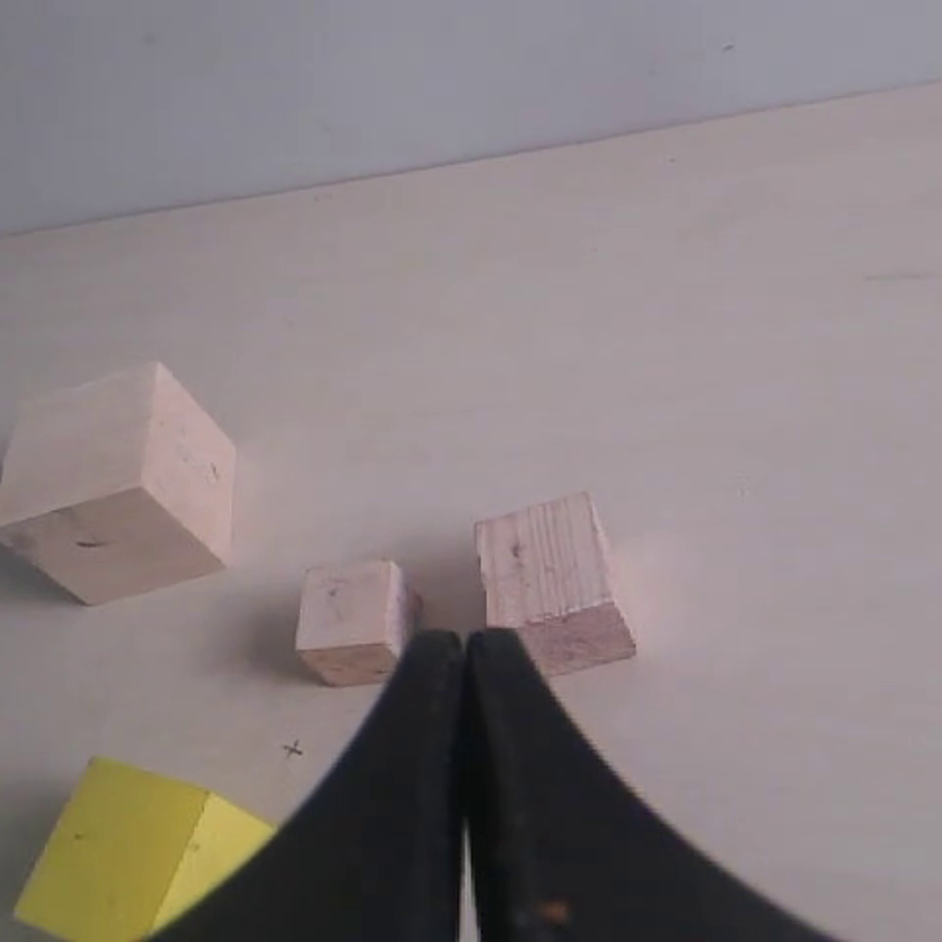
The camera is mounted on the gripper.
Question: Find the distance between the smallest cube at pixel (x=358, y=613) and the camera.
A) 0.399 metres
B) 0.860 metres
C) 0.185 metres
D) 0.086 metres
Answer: A)

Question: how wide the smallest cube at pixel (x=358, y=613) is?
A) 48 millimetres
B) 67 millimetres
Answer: A)

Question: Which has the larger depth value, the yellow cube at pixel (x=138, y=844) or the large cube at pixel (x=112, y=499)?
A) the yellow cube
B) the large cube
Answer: B)

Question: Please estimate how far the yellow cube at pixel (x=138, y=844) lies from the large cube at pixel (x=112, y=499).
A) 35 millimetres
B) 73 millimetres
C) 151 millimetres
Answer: C)

